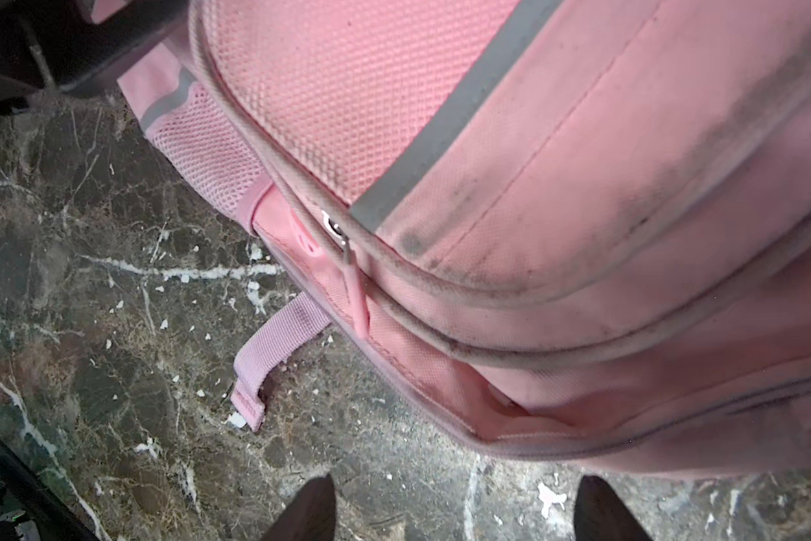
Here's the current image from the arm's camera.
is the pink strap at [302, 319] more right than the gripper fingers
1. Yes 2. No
2
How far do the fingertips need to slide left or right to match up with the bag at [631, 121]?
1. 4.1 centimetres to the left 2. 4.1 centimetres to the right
2
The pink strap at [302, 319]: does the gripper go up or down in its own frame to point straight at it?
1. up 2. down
2
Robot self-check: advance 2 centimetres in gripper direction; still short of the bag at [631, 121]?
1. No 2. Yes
2
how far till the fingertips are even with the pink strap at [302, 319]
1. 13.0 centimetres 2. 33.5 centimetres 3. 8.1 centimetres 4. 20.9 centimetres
1
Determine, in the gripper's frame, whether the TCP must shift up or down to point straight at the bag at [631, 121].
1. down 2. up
2
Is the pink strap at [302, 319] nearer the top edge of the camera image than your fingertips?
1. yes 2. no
1
